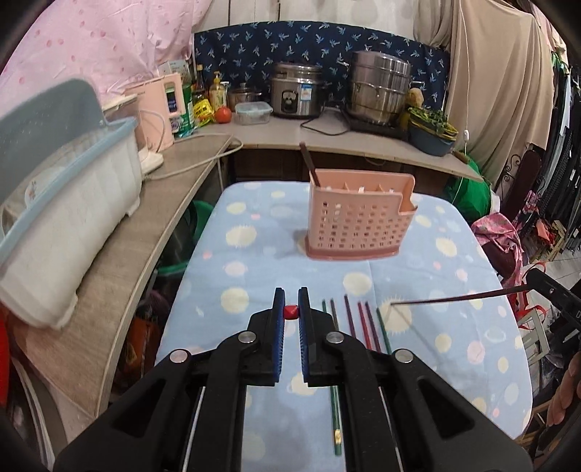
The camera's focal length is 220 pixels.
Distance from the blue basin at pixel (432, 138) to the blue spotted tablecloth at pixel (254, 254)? roughly 82.7 centimeters
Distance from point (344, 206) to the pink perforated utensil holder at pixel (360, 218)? roughly 3.7 centimeters
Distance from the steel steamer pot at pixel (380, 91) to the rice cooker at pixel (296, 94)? roughly 35.0 centimeters
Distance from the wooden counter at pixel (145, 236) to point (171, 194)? roughly 12.7 centimeters
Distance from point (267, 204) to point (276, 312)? roughly 43.6 centimeters
